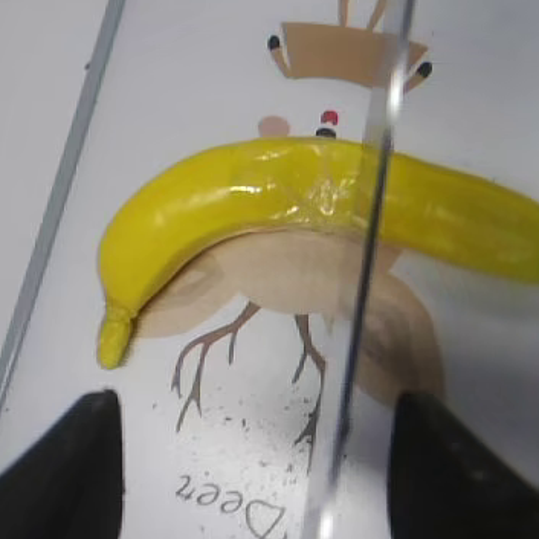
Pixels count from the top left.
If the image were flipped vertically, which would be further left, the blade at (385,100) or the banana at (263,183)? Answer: the banana
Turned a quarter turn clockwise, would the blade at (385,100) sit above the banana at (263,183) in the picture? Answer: no
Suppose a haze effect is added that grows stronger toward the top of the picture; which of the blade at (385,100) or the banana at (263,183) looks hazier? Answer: the blade
